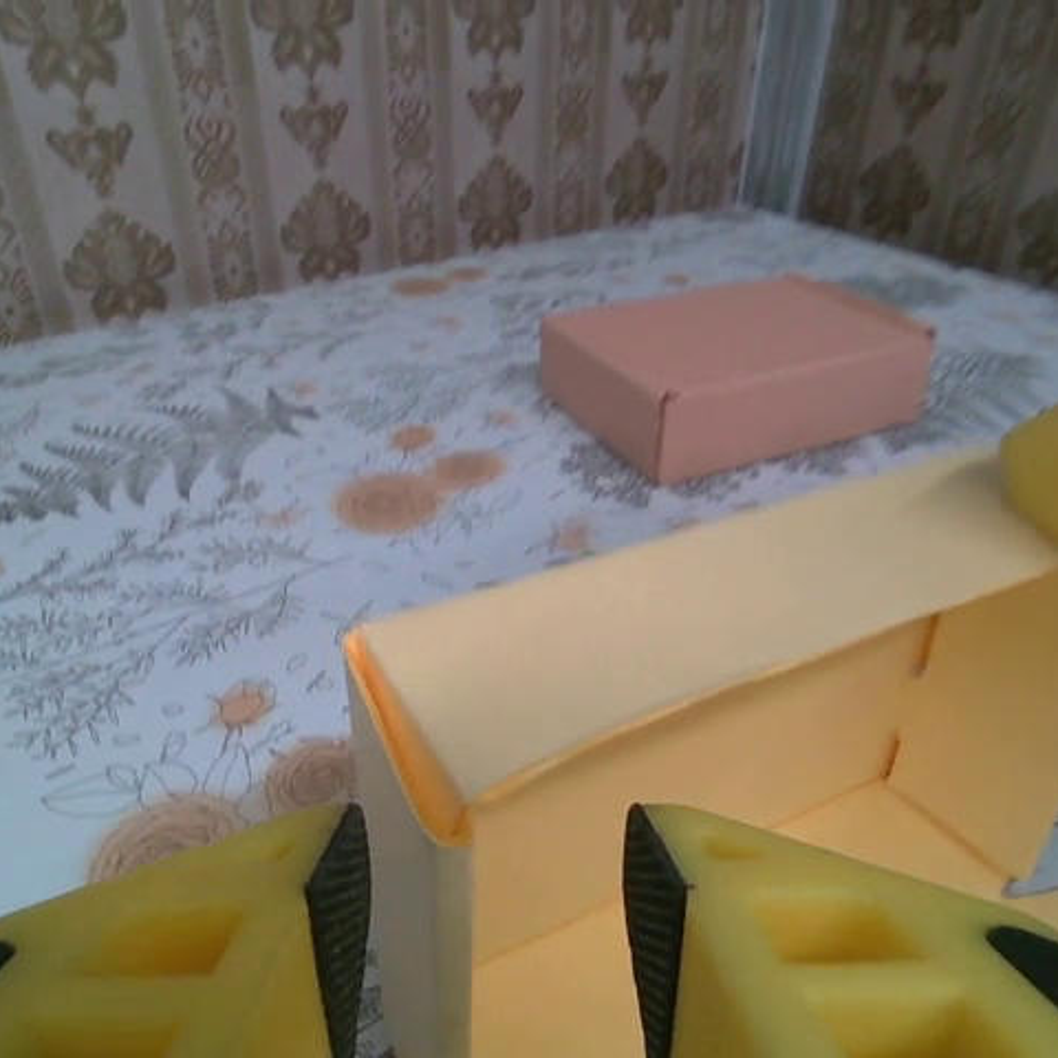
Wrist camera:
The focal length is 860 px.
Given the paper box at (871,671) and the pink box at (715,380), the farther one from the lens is the pink box.
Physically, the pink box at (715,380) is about 17 cm in length.
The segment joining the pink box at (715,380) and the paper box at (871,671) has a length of 17 cm.
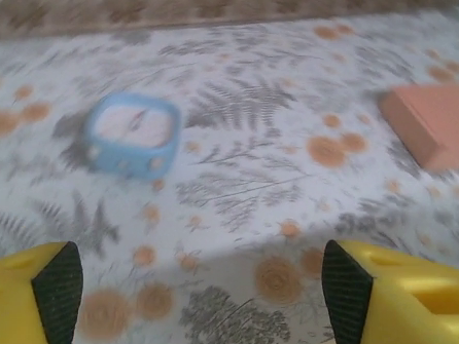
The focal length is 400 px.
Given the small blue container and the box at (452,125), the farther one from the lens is the box.
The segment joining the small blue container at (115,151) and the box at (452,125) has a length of 38 cm.
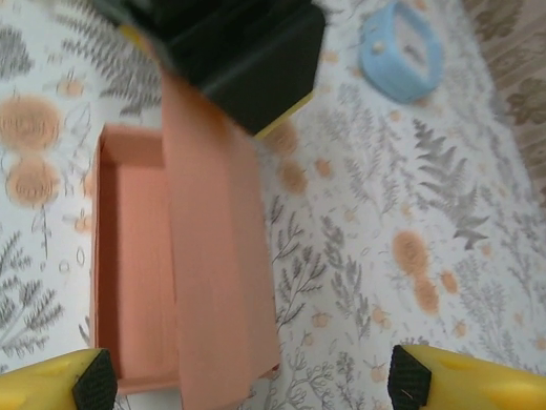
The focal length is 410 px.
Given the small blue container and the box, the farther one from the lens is the small blue container.
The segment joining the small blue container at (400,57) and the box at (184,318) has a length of 37 cm.
